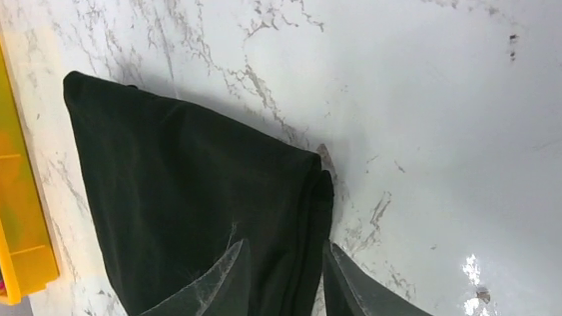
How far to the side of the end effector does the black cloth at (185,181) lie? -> Best guess: 2.5 inches to the left.
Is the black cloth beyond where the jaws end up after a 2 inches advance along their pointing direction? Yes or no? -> yes
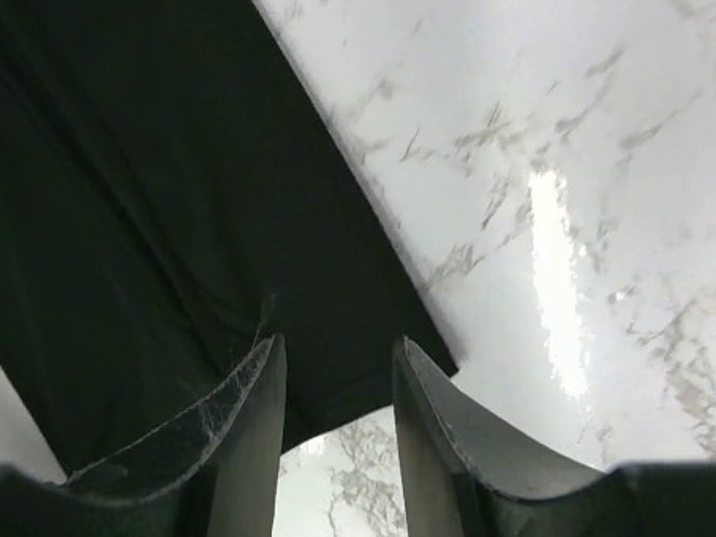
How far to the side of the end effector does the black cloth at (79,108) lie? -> Best guess: 5.0 inches to the left.
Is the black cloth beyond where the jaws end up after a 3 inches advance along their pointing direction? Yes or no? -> yes
